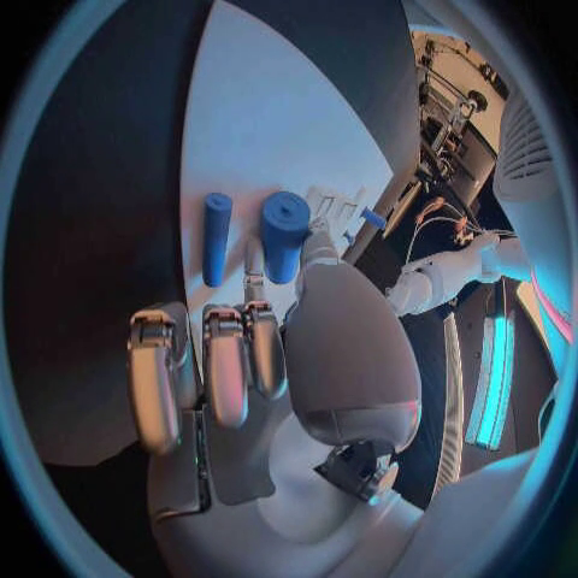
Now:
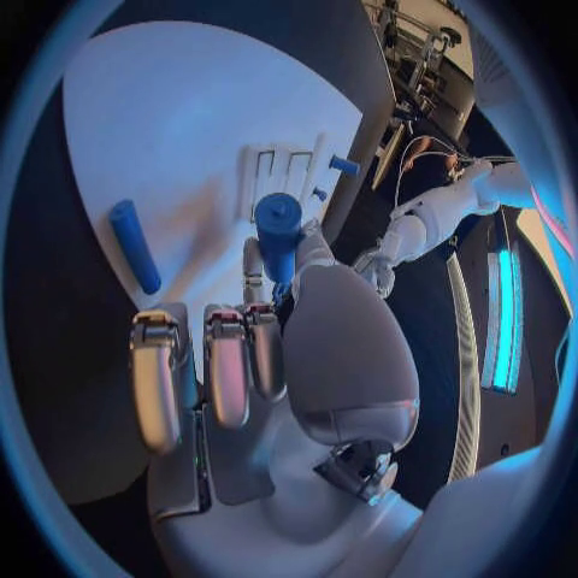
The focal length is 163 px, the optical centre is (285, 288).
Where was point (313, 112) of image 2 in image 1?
[362, 169]
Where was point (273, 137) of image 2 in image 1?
[332, 184]
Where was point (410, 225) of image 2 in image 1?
[418, 282]
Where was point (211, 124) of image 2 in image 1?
[298, 159]
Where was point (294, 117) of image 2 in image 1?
[349, 170]
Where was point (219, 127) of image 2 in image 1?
[303, 163]
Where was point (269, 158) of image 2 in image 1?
[328, 202]
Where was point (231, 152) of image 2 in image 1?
[303, 187]
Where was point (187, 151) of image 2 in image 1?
[276, 173]
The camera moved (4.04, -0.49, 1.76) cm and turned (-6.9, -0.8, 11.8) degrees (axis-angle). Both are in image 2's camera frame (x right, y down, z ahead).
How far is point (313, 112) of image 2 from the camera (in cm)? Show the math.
Match in image 1: (362, 169)
Lens distortion: too large to triangulate
Depth ≈ 13.7 cm
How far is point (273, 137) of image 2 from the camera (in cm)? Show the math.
Match in image 1: (332, 184)
Lens distortion: too large to triangulate
Depth ≈ 12.1 cm
